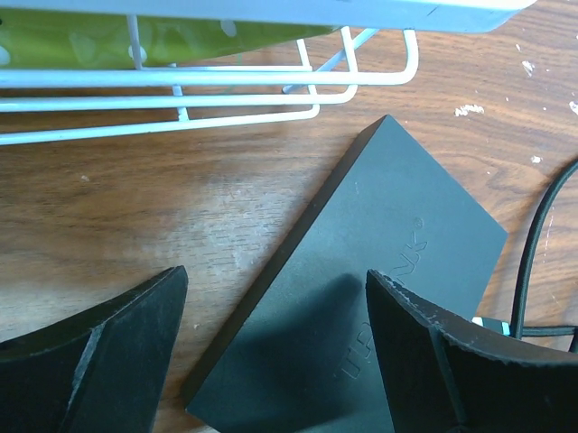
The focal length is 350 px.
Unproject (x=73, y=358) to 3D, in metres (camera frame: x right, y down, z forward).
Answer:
(-0.045, 0.028, 0.070)

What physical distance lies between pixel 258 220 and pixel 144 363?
8.2cm

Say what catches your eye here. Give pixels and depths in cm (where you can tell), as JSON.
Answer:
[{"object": "wire basket", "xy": [226, 81]}, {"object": "switch", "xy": [379, 234], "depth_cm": 16.3}]

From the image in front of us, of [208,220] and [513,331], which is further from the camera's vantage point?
[513,331]

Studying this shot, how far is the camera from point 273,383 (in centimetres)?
13.6

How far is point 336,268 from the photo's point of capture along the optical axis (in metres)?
0.15

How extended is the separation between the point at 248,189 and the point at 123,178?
0.06 meters

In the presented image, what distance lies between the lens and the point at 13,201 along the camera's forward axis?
0.13 meters

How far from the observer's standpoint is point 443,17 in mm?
74

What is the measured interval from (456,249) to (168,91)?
160 mm

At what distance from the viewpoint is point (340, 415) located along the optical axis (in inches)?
5.64

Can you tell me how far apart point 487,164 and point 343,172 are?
127 millimetres

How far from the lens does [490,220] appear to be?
19.1 cm

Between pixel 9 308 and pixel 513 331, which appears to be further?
pixel 513 331

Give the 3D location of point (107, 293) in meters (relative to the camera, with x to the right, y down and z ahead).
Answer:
(-0.076, 0.030, 0.141)

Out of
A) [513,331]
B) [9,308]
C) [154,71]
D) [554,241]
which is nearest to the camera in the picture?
[154,71]

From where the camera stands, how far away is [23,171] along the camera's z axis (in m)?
0.14

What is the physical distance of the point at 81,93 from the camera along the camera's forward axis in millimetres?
147
